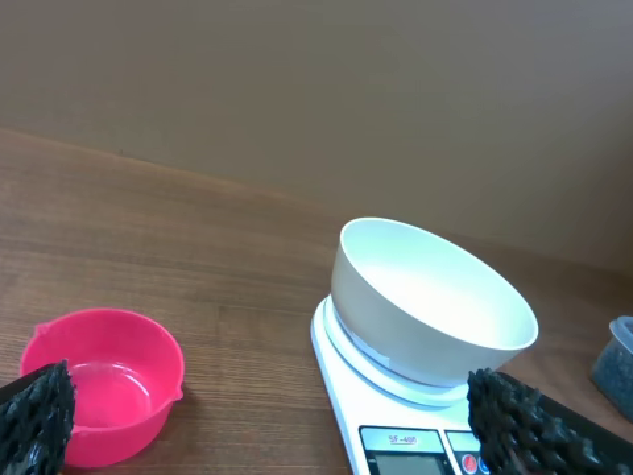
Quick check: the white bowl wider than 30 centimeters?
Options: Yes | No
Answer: No
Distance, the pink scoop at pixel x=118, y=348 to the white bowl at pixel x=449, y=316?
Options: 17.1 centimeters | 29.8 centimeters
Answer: 29.8 centimeters
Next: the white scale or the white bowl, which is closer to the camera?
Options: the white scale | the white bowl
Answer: the white scale
